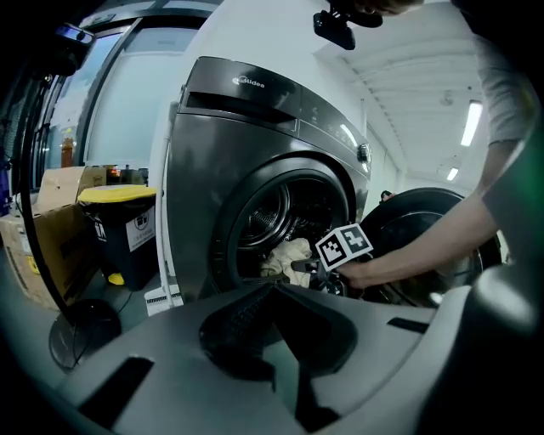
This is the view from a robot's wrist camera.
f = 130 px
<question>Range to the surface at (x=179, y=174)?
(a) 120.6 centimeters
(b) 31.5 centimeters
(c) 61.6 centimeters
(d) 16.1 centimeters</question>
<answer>(d)</answer>
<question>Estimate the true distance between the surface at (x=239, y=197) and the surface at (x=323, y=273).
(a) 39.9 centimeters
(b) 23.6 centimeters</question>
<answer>(b)</answer>
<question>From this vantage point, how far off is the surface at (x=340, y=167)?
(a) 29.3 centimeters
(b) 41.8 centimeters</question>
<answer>(a)</answer>
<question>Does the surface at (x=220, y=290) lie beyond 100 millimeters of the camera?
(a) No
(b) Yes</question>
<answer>(b)</answer>
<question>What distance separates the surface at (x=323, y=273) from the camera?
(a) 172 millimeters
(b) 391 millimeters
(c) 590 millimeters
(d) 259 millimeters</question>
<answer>(d)</answer>
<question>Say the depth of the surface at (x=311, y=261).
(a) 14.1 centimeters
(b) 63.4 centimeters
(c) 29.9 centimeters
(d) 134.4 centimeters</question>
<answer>(c)</answer>
